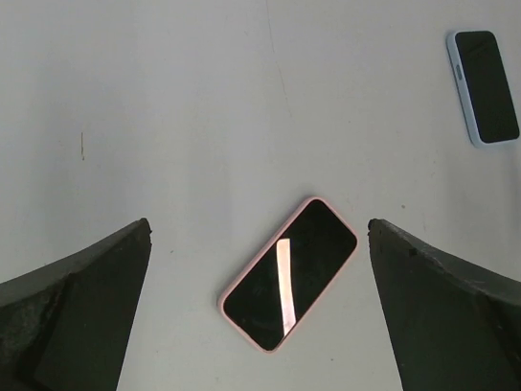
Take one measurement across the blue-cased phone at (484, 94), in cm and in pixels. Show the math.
Actual span ≈ 15.1 cm
Edge pixels: (468, 31), (497, 143)
Span in pixels = √((497 - 468)² + (143 - 31)²) = 116 px
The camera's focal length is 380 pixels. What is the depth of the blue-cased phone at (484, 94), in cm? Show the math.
Depth = focal length × actual span / span in pixels = 380 × 15.1 / 116 = 49.5 cm
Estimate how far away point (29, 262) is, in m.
0.311
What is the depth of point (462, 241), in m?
0.443
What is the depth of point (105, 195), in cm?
33.7
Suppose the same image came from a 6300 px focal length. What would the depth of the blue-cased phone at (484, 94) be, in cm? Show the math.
Depth = focal length × actual span / span in pixels = 6300 × 15.1 / 116 = 820.1 cm
